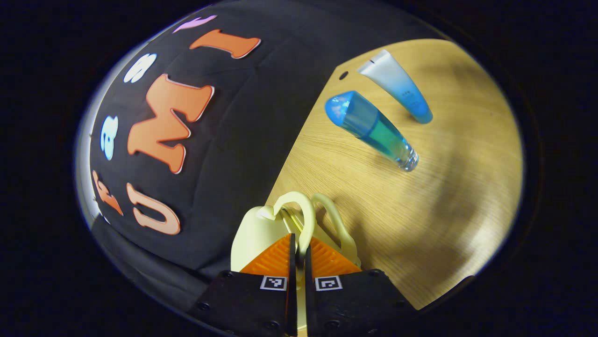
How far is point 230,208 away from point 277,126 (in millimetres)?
435

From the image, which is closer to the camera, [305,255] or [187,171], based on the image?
[305,255]

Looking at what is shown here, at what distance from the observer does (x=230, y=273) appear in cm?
5.6

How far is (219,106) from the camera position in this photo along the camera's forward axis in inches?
17.17

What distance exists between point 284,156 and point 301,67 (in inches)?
17.74

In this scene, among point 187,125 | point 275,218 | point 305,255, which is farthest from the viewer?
point 187,125

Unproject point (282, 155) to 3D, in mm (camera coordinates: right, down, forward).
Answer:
(-65, -74, 610)

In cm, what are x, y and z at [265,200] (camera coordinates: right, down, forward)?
(-14.9, 14.4, 64.2)

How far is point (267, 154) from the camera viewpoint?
0.580 meters

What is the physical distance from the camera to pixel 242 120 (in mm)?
493

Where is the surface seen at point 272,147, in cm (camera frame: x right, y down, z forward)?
(-10.3, -10.9, 57.9)

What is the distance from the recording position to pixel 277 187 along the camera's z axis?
1.987ft

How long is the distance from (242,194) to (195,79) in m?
0.566

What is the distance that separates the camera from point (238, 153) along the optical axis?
53.0cm

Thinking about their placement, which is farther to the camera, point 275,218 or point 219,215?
point 219,215

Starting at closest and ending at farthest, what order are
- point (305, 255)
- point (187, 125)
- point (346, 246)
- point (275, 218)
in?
point (305, 255), point (346, 246), point (275, 218), point (187, 125)

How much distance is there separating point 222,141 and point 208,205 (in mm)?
312

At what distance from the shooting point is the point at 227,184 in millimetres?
545

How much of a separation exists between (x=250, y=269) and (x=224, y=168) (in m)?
0.525

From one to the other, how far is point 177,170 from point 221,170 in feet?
0.633

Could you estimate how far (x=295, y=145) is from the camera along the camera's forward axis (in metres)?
0.593

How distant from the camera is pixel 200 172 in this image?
484mm

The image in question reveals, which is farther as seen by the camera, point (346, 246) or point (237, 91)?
point (237, 91)
